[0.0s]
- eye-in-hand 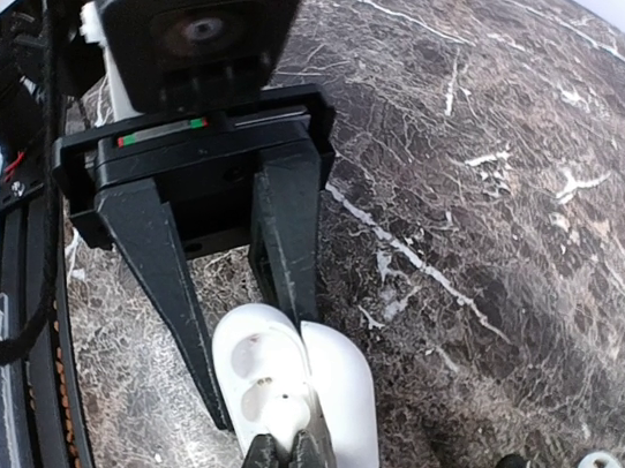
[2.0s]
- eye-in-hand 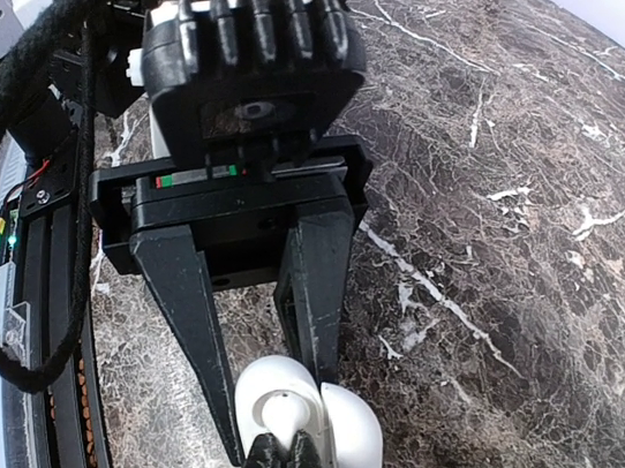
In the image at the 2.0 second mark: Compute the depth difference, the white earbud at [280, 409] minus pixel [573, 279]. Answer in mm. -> -135 millimeters
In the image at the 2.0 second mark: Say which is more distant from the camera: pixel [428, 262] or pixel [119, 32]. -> pixel [428, 262]
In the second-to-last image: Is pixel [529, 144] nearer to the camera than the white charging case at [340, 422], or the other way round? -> the white charging case at [340, 422]
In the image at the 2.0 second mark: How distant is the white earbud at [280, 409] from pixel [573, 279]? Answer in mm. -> 230 millimeters
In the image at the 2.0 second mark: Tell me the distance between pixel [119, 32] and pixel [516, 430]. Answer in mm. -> 292 millimeters
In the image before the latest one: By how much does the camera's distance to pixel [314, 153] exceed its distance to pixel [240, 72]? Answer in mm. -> 44 millimeters
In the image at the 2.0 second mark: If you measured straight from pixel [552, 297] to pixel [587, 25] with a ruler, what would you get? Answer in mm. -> 493 millimeters
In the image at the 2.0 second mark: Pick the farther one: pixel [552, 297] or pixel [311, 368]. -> pixel [552, 297]
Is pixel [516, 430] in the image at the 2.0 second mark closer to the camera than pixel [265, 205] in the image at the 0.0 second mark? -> nope
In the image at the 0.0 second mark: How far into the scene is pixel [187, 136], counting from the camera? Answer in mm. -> 118 millimeters
